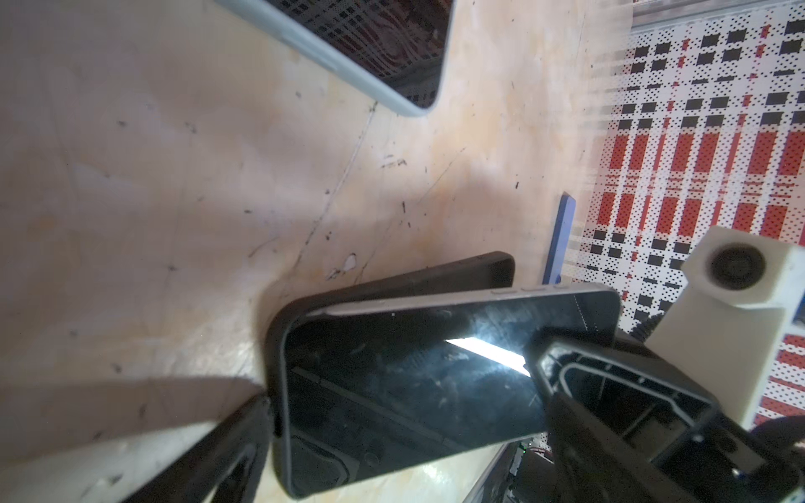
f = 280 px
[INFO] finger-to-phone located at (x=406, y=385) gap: 1.7cm
